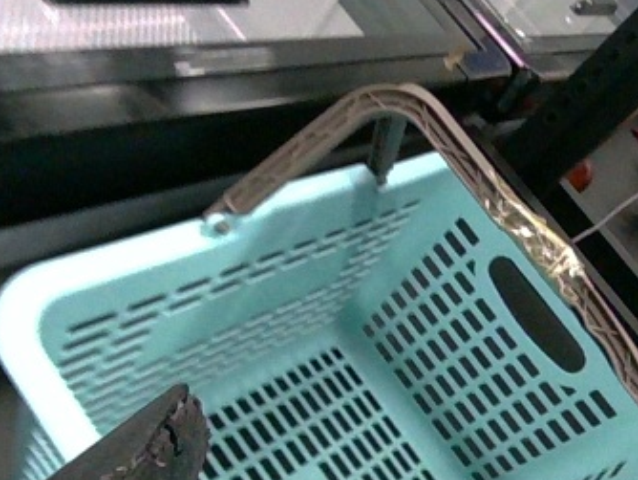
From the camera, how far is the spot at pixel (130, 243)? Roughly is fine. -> From where the picture was taken, the spot at pixel (130, 243) is about 37 cm away.
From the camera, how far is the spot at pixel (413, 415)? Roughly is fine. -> From where the picture was taken, the spot at pixel (413, 415) is about 66 cm away.
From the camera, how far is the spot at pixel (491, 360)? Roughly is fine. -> From where the picture was taken, the spot at pixel (491, 360) is about 61 cm away.
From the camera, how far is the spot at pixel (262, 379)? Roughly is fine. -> From where the picture was taken, the spot at pixel (262, 379) is about 61 cm away.
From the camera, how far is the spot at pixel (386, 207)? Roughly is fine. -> From where the picture was taken, the spot at pixel (386, 207) is about 55 cm away.
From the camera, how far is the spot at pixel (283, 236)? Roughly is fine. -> From where the picture was taken, the spot at pixel (283, 236) is about 45 cm away.
